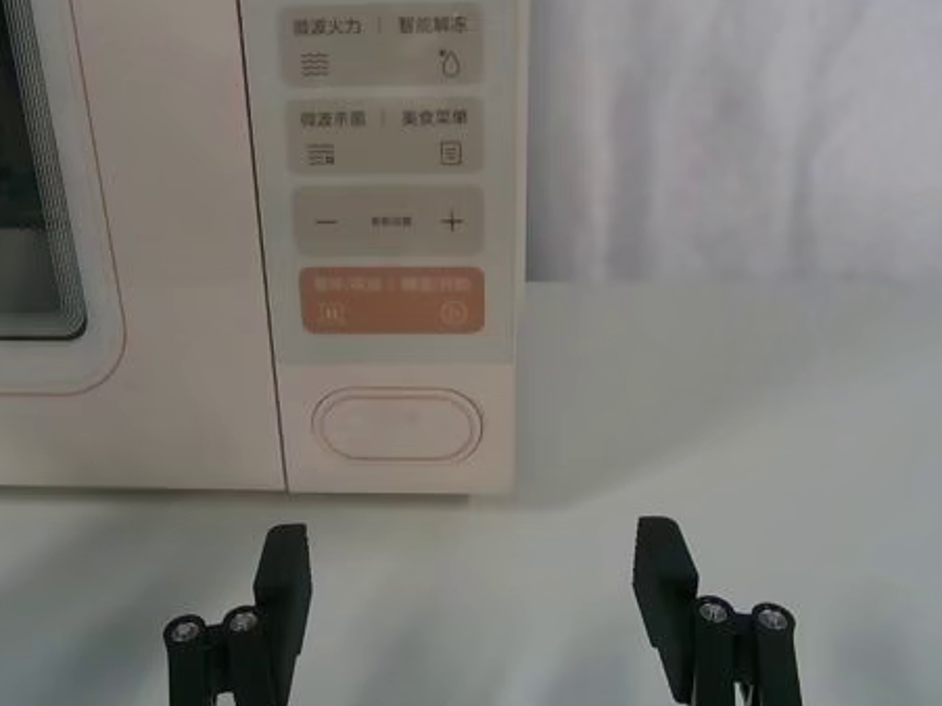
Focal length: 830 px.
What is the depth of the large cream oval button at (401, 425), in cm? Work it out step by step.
True size ≈ 5.7 cm
Opposite edges: (314, 423), (481, 427)
Apparent size = √((481 − 314)² + (427 − 423)²) = 167 px
Distance = focal length × true size / apparent size = 830 × 5.7 / 167 = 28.3 cm
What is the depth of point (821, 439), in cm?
34.3
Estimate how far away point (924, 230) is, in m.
0.561
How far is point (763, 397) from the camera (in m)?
0.375
